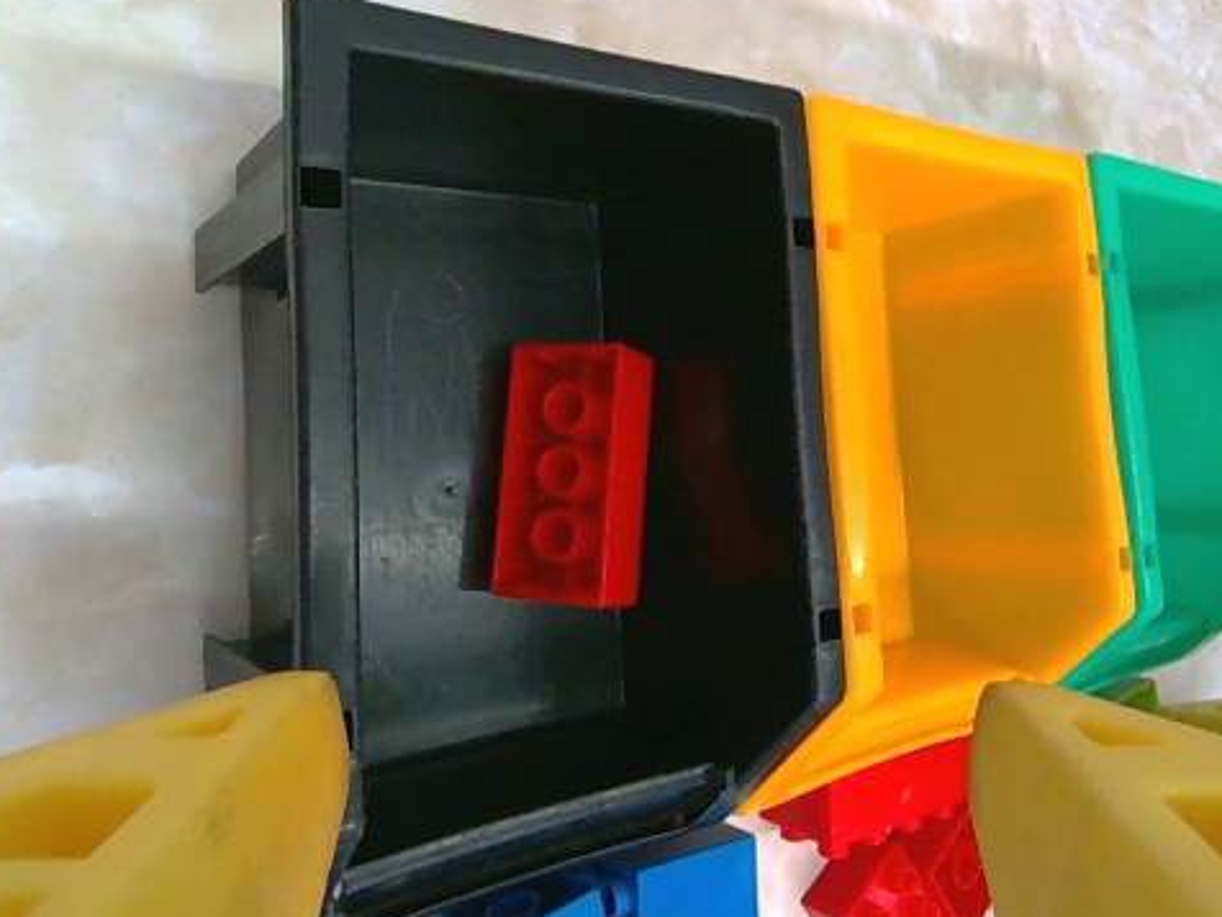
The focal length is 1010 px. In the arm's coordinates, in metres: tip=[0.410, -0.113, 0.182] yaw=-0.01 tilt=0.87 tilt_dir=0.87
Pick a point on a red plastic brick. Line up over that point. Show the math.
Red plastic brick: pixel (578, 396)
Going straight down, the gripper lands at: (330, 646)
Gap right in the picture ~ 0.077 m
Gap up in the picture ~ 0.053 m
Picture right, in the arm's axes = (cos(yaw), sin(yaw)) = (cos(-0.01), sin(-0.01)) = (1.000, -0.010)
Picture up, in the arm's axes = (-sin(yaw), cos(yaw)) = (0.010, 1.000)
Move = gap right * picture right + gap up * picture up = 0.077 * (1.000, -0.010) + 0.053 * (0.010, 1.000) = (0.078, 0.052) m
Target = tip + move = (0.410, -0.113) + (0.078, 0.052) = (0.488, -0.061) m
Distance to move = sqrt(0.078**2 + 0.052**2) = 0.094 m
Lined up already (within 0.02 m)? 0.094 >= 0.02, so no
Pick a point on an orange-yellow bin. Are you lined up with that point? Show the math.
Orange-yellow bin: pixel (971, 455)
Going straight down, the gripper lands at: (330, 646)
Gap right in the picture ~ 0.225 m
Gap up in the picture ~ 0.046 m
Picture right, in the arm's axes = (cos(yaw), sin(yaw)) = (cos(-0.01), sin(-0.01)) = (1.000, -0.010)
Picture up, in the arm's axes = (-sin(yaw), cos(yaw)) = (0.010, 1.000)
Move = gap right * picture right + gap up * picture up = 0.225 * (1.000, -0.010) + 0.046 * (0.010, 1.000) = (0.225, 0.044) m
Target = tip + move = (0.410, -0.113) + (0.225, 0.044) = (0.635, -0.069) m
Distance to move = sqrt(0.225**2 + 0.044**2) = 0.229 m
Lined up (within 0.02 m)? 0.229 >= 0.02, so no
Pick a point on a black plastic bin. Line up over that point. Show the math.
Black plastic bin: pixel (465, 191)
Going straight down, the gripper lands at: (330, 646)
Gap right in the picture ~ 0.055 m
Gap up in the picture ~ 0.109 m
Picture right, in the arm's axes = (cos(yaw), sin(yaw)) = (cos(-0.01), sin(-0.01)) = (1.000, -0.010)
Picture up, in the arm's axes = (-sin(yaw), cos(yaw)) = (0.010, 1.000)
Move = gap right * picture right + gap up * picture up = 0.055 * (1.000, -0.010) + 0.109 * (0.010, 1.000) = (0.056, 0.108) m
Target = tip + move = (0.410, -0.113) + (0.056, 0.108) = (0.466, -0.005) m
Distance to move = sqrt(0.056**2 + 0.108**2) = 0.122 m
Lined up already (within 0.02 m)? 0.122 >= 0.02, so no
